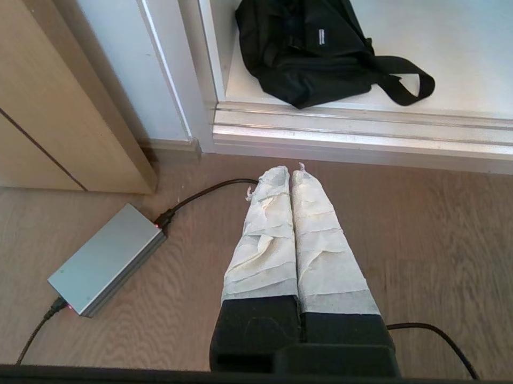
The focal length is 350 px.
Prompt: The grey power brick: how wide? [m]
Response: 0.112 m

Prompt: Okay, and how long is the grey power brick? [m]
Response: 0.217 m

